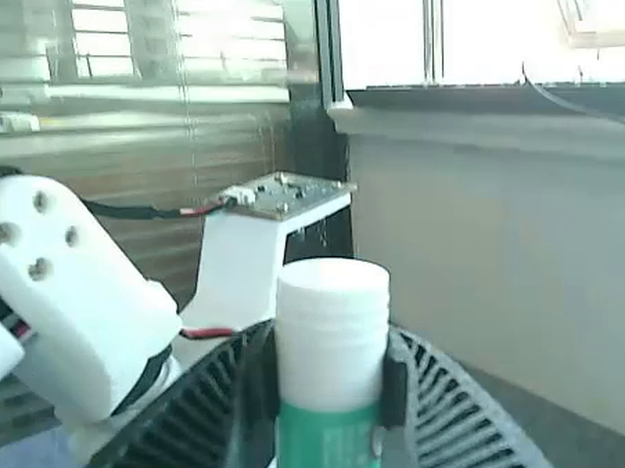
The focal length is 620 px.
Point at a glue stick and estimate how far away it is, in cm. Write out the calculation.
Pixel: (331, 324)
Endpoints: (280, 405), (377, 405)
Apparent span = 377 − 280 = 97 px
True span ≈ 1.8 cm
Distance from the camera = focal length × true span ÷ apparent span = 620 × 1.8 ÷ 97 = 11.5 cm
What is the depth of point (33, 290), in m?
0.140
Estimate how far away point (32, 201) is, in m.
0.139
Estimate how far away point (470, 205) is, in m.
0.636
